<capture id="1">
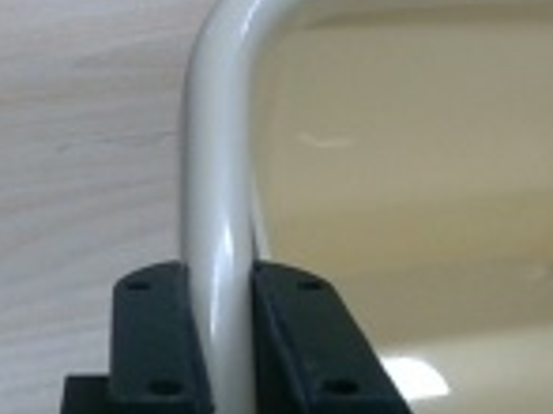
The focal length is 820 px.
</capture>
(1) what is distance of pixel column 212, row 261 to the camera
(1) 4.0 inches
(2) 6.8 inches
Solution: 1
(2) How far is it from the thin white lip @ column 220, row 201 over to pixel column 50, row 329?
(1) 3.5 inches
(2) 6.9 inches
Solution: 2
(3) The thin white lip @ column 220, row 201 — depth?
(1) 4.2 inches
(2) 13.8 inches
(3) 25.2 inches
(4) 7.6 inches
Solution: 1
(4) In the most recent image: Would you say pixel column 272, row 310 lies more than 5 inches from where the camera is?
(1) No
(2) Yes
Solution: 1
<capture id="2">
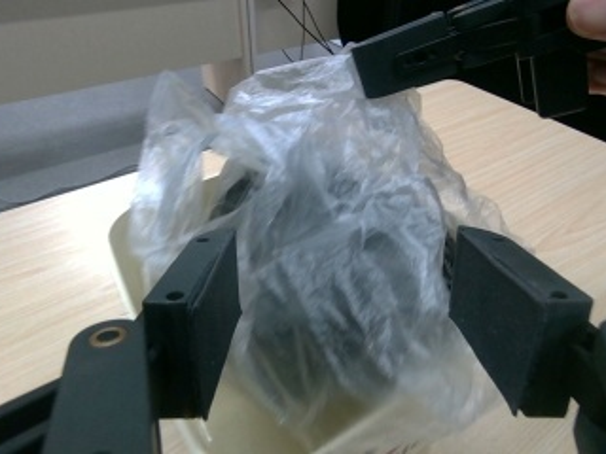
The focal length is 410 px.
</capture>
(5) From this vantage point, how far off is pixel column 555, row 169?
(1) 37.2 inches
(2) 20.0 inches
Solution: 2
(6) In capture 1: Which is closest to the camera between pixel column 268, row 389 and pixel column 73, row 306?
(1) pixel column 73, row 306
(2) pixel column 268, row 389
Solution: 2
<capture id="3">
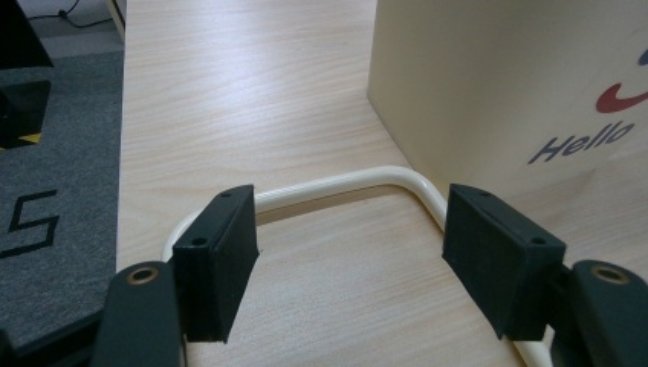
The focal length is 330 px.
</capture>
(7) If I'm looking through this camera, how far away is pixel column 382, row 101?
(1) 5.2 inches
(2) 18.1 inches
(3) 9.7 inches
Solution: 3
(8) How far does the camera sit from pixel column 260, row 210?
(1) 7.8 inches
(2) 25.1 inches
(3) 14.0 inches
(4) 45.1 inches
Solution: 1
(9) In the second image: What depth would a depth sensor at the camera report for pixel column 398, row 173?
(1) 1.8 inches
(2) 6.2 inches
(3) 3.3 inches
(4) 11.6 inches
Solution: 2
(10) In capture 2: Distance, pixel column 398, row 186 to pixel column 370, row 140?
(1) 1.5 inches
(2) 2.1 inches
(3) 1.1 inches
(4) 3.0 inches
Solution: 3
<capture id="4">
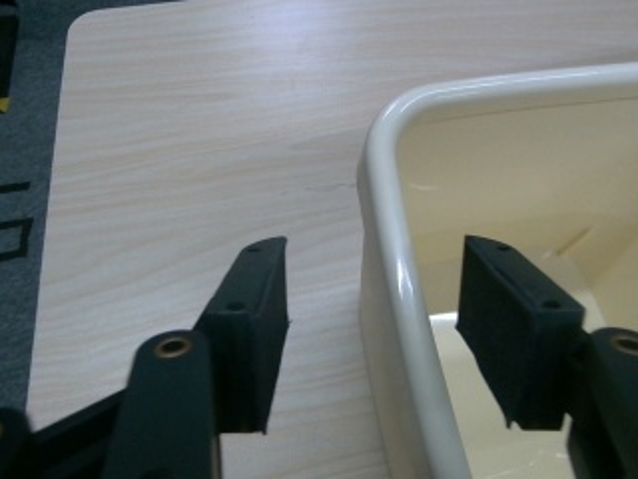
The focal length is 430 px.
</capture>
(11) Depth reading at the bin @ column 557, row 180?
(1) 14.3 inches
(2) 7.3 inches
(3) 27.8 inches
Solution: 2
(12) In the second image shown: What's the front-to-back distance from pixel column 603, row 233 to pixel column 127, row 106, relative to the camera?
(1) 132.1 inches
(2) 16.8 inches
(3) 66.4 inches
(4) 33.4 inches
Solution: 3
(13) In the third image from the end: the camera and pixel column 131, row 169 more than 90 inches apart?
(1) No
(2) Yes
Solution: 1
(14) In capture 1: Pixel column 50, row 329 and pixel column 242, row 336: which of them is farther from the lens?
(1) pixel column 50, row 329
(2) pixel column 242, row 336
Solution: 1
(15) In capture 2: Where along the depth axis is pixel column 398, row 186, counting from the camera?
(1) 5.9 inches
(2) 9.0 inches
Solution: 1
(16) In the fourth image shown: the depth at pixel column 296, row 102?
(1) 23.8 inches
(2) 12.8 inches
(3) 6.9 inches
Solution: 2
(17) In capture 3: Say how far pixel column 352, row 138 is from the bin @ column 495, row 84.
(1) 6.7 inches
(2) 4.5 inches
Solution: 2
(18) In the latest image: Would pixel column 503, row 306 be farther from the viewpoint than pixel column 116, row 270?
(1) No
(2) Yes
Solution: 1
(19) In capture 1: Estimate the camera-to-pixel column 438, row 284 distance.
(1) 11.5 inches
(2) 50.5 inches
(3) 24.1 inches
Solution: 1
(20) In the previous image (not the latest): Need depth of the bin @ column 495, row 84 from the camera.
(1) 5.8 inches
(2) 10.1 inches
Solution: 1
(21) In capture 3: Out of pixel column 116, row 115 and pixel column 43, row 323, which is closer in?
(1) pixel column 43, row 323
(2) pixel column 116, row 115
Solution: 1
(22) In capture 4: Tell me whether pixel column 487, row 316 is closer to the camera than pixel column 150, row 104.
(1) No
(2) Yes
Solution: 2
